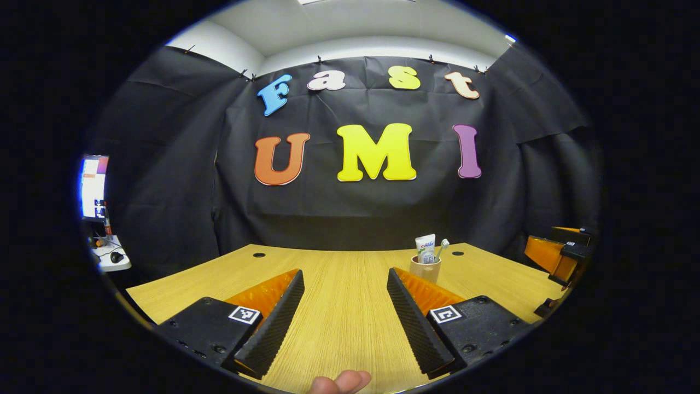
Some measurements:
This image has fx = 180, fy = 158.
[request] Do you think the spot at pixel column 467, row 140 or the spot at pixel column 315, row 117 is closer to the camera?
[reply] The closer one is the spot at pixel column 467, row 140.
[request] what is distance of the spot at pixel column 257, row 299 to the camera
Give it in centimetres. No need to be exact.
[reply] Around 8 cm.
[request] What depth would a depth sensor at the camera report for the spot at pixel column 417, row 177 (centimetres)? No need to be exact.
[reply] Its depth is about 54 cm.
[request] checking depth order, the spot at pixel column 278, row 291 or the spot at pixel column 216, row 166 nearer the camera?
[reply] The closer one is the spot at pixel column 278, row 291.
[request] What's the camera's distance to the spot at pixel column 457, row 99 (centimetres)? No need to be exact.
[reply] The depth is 46 cm.
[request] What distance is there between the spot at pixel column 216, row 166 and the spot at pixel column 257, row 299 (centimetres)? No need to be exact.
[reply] ~86 cm
